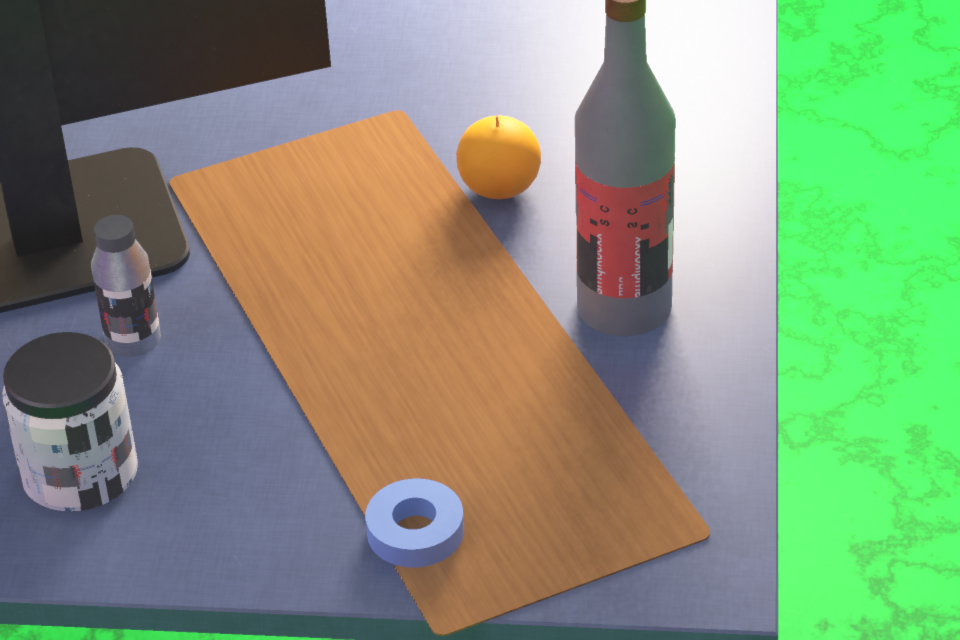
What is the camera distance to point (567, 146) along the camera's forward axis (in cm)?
213.5

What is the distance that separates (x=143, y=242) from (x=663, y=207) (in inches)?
17.66

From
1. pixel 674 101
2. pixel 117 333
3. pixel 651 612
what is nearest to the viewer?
pixel 651 612

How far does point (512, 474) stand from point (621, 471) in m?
0.081

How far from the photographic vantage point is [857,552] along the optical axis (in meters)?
2.645

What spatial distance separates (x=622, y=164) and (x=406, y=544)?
326 millimetres

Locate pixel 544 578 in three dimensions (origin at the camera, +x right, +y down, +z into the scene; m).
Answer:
(0.046, 0.184, 1.760)

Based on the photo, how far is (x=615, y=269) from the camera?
1.905 metres

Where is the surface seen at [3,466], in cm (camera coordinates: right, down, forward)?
(-36.0, 11.1, 186.7)

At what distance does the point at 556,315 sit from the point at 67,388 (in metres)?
0.414

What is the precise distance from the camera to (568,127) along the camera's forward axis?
215.5 centimetres

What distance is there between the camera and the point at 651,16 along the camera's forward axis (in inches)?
89.56

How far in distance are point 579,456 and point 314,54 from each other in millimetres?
424

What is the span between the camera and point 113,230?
1891 mm

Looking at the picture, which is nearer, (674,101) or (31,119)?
(31,119)

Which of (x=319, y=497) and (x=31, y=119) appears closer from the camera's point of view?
(x=319, y=497)

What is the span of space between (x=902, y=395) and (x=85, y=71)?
1.199 meters

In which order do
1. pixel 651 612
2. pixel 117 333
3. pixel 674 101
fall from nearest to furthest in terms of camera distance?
pixel 651 612 < pixel 117 333 < pixel 674 101

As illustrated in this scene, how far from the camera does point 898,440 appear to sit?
2769 millimetres

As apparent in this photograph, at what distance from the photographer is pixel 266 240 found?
205.1cm

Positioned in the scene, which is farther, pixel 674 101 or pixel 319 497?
pixel 674 101

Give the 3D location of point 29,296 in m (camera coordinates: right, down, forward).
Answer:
(-0.364, -0.019, 1.997)

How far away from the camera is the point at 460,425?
187.9cm
